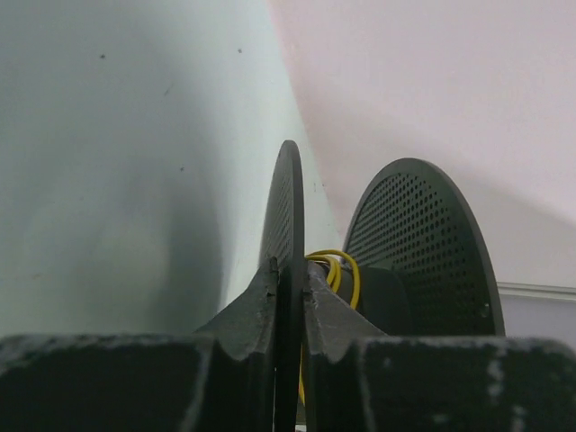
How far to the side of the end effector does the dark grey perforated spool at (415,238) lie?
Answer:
2.3 in to the right to line up with the dark grey perforated spool at (415,238).
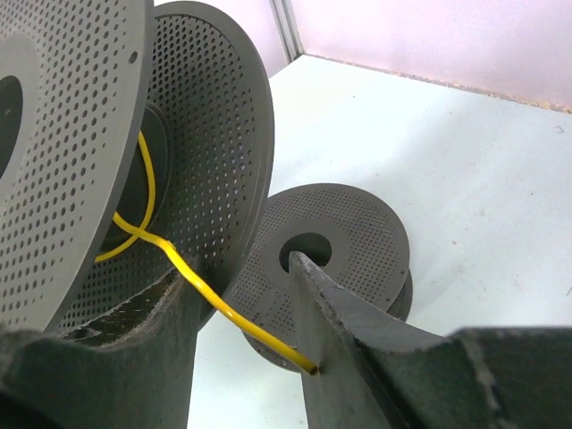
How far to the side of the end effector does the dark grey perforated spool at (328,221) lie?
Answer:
3.5 in to the right to line up with the dark grey perforated spool at (328,221).
